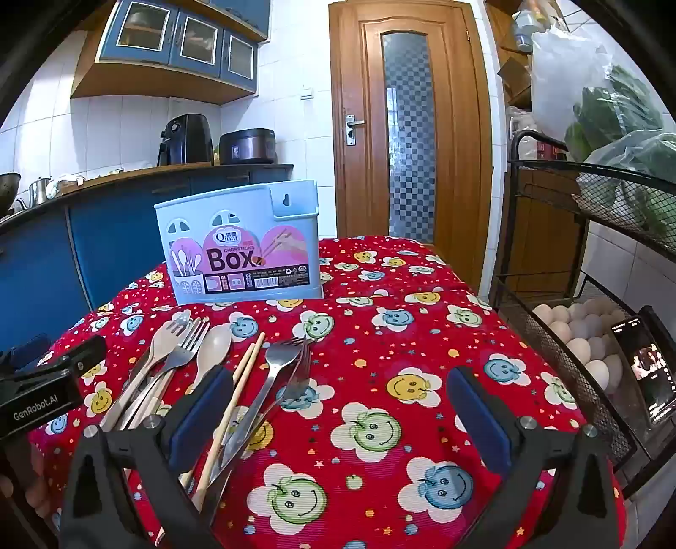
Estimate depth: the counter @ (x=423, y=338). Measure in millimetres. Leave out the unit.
207
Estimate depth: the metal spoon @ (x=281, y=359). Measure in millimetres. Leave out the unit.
178
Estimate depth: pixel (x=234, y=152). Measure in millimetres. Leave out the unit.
1108
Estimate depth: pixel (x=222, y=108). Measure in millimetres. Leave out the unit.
1292
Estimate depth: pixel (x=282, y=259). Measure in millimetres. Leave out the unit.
269
